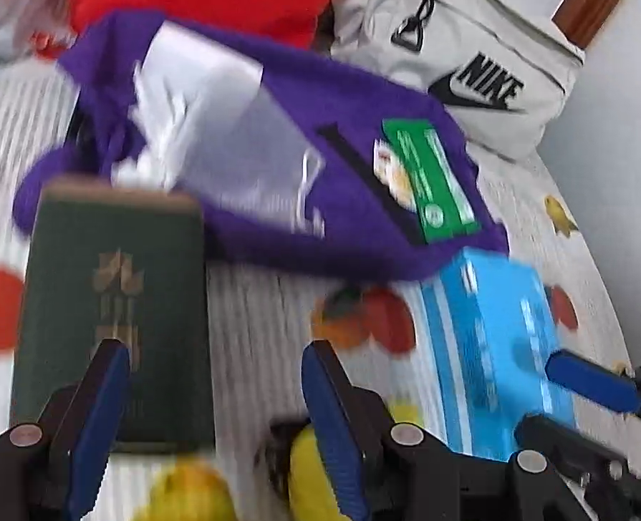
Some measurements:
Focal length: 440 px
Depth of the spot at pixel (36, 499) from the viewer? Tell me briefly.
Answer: It's about 55 mm away.
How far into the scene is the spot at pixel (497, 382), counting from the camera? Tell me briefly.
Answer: The camera is 245 mm from the spot at pixel (497, 382).
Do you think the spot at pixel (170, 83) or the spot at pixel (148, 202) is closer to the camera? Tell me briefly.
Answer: It looks like the spot at pixel (148, 202) is nearer.
